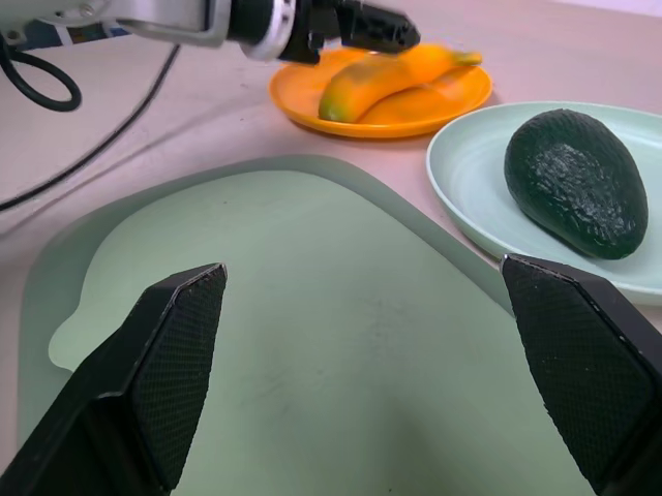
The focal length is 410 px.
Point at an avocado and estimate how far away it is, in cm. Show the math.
Position in the image: (574, 182)
Edges: (513, 135), (646, 226)
Size in the image = √((646 - 513)² + (226 - 135)²) = 161 px
Actual size ≈ 8.4 cm
Depth = focal length · actual size / size in the image = 410 · 8.4 / 161 = 21.4 cm
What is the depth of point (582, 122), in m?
0.223
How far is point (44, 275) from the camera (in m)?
0.226
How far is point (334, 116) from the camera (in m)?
0.332
